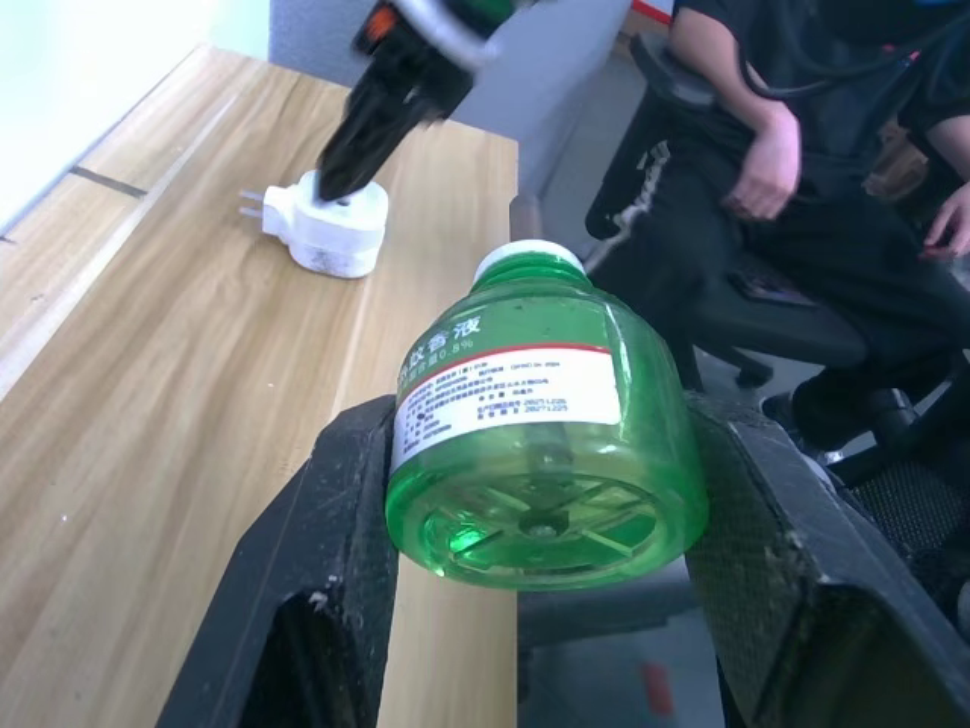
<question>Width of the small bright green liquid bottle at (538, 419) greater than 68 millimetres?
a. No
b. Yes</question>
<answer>a.</answer>
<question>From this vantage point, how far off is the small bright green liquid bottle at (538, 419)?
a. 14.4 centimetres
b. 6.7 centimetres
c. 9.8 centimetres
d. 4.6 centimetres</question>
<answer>b.</answer>
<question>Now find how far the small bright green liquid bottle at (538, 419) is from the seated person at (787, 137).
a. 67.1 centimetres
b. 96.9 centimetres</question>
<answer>b.</answer>
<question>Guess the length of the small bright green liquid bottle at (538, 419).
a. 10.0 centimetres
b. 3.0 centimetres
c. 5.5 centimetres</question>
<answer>c.</answer>
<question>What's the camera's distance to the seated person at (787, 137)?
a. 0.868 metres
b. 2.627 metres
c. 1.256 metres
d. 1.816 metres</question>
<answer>a.</answer>
